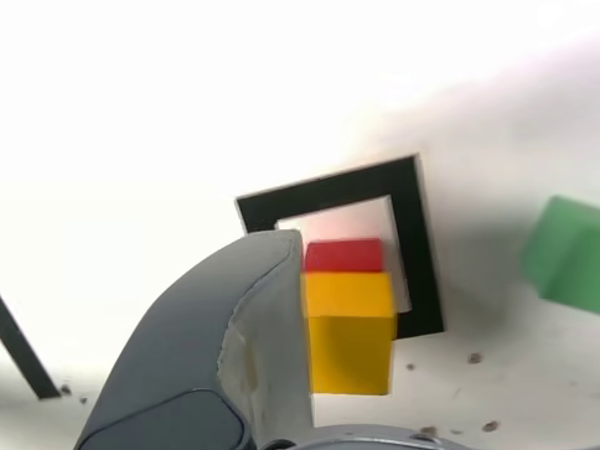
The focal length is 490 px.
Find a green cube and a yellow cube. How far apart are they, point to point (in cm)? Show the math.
Green cube: at (590, 257), depth ~ 21.3 cm
Yellow cube: at (351, 313), depth ~ 20.1 cm
Offset in the image plane ~ 11.1 cm
Depth offset = 21.3 - 20.1 = 1.2 cm
Total distance = sqrt(offset in the image plane**2 + depth offset**2) = sqrt(11.1**2 + 1.2**2) = 11.2 cm
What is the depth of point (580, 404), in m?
0.297
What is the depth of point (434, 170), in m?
0.244
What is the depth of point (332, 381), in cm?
21.7
